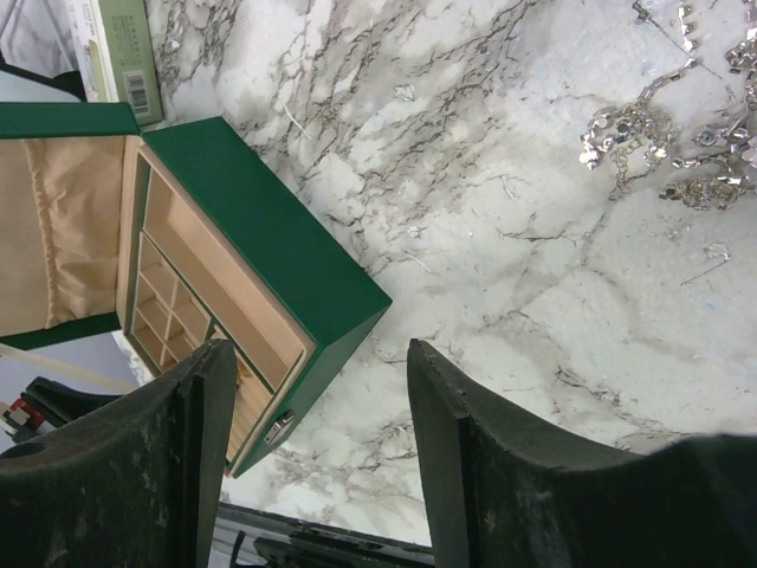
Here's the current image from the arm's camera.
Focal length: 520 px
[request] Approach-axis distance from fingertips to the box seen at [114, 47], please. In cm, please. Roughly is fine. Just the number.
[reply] 27
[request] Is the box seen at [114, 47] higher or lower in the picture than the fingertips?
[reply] higher
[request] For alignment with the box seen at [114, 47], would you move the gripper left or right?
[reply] left
